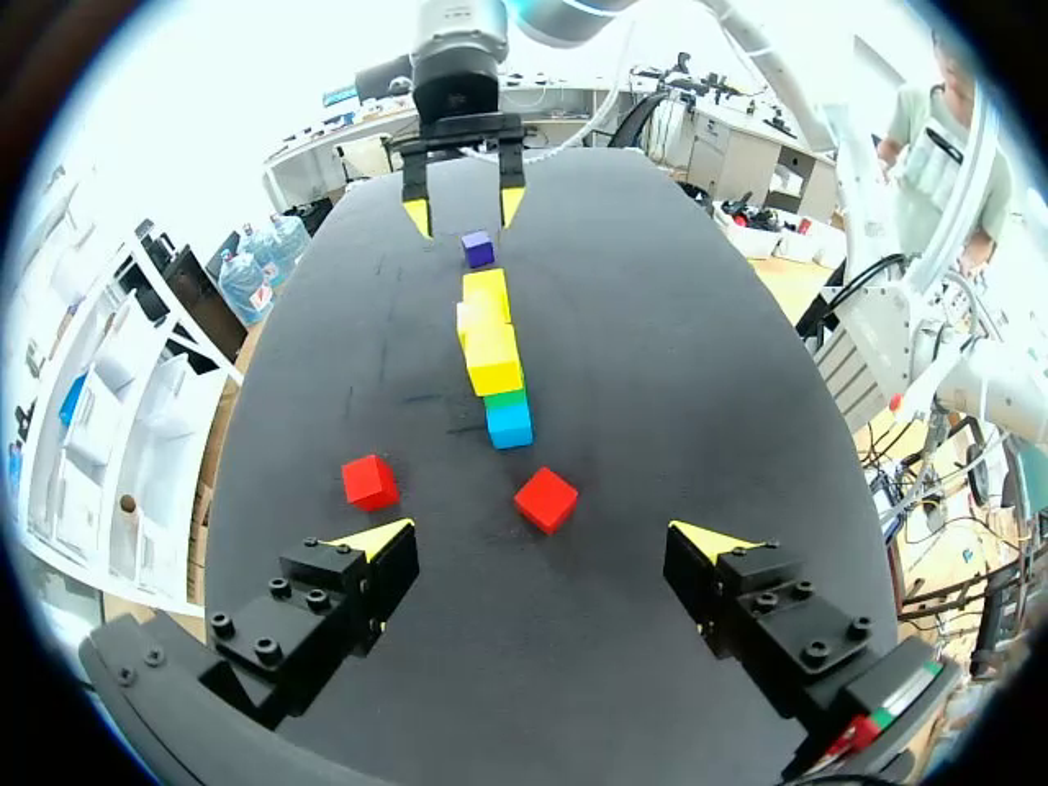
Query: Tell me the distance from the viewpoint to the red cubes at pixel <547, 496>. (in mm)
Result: About 214 millimeters.
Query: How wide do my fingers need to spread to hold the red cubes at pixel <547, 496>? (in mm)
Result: About 34 millimeters.
